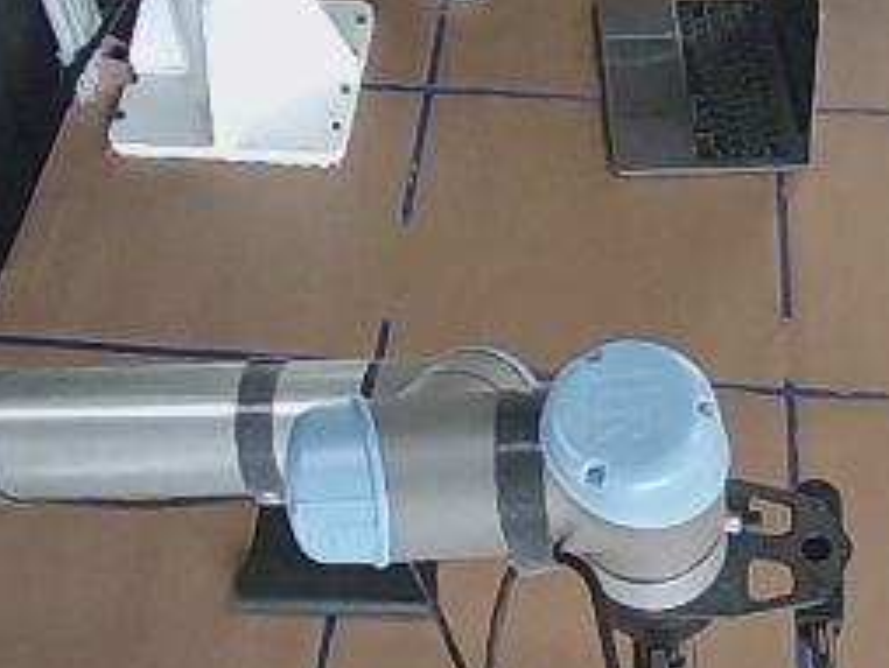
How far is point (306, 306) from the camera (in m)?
1.301
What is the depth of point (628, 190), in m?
1.397
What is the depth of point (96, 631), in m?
1.095
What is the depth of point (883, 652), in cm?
108.7
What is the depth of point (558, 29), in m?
1.550
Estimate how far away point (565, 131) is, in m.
1.448
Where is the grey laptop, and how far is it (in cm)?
(729, 78), 149.5 cm
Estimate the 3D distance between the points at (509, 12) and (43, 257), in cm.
62.1
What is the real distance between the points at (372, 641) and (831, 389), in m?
0.497
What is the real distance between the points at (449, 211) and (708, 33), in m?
0.407
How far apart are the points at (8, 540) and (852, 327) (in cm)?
81.9
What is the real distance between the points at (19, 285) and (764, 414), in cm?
75.9
